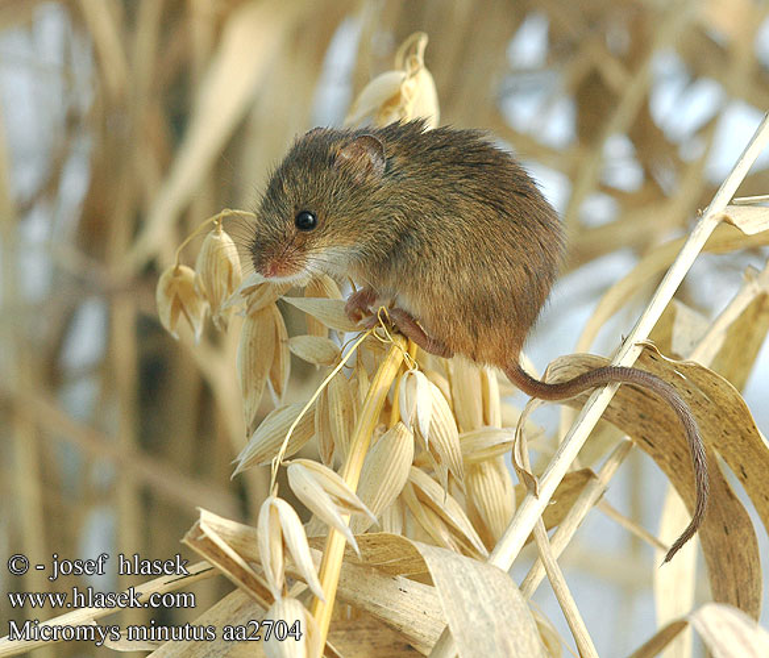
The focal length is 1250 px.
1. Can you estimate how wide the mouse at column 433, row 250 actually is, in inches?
1.6 in.
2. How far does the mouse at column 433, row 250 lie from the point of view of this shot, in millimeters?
226 mm.
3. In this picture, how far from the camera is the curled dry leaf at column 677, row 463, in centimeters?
20.5 cm.
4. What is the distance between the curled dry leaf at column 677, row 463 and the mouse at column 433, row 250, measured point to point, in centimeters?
5.8 cm.
